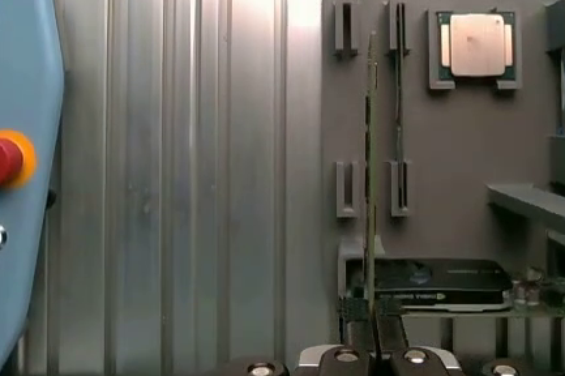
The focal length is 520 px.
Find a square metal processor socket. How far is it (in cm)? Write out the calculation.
Position in the image: (479, 37)
Edges: (477, 15), (477, 76)
Size in the image = 76 - 15 = 61 px
Actual size: about 4.2 cm
Depth = focal length * actual size / size in the image = 520 * 4.2 / 61 = 35.8 cm
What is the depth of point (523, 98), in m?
0.364
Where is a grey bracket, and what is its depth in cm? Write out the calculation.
Position in the image: (349, 31)
Edges: (346, 1), (348, 56)
Size in the image = sqrt((348 - 346)^2 + (56 - 1)^2) = 55 px
Actual size: about 3.7 cm
Depth = focal length * actual size / size in the image = 520 * 3.7 / 55 = 35.0 cm
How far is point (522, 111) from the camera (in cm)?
36.4
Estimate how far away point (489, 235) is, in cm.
36.0
